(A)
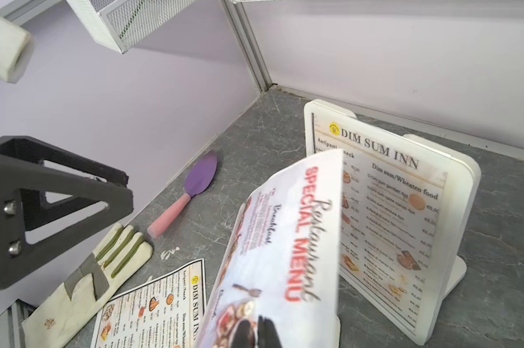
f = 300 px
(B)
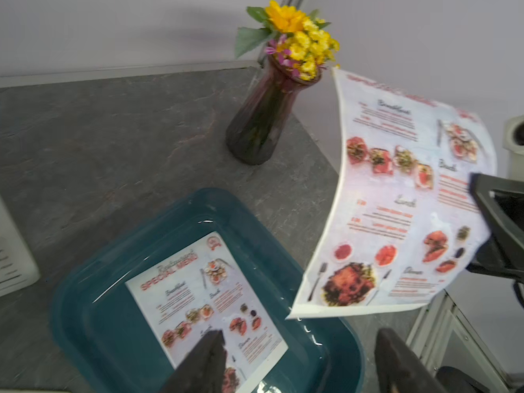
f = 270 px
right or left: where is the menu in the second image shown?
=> right
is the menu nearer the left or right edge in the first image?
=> left
